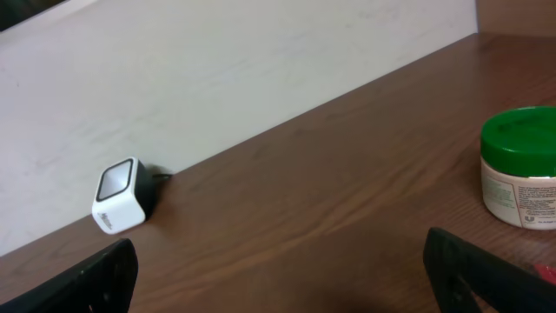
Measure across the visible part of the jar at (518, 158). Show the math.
True size ≈ 9.9 cm
Endpoints: (518, 109), (518, 226)
Size in the image = 226 − 109 = 117 px
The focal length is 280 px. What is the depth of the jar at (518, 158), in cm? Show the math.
Distance = focal length × true size ÷ size in the image = 280 × 9.9 ÷ 117 = 23.7 cm
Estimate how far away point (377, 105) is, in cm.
50.9
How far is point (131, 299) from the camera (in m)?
0.085
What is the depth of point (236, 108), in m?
0.578
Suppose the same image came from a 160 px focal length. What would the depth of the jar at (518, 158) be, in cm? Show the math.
Distance = focal length × true size ÷ size in the image = 160 × 9.9 ÷ 117 = 13.5 cm
